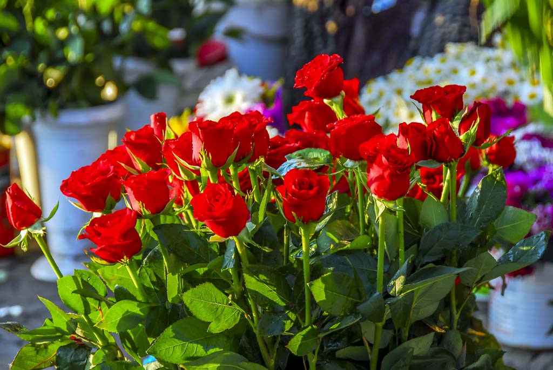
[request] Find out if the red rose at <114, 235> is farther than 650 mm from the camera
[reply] Yes.
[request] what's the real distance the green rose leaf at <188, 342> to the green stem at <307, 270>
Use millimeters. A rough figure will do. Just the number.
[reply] 124
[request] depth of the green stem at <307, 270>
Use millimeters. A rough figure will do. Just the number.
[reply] 896
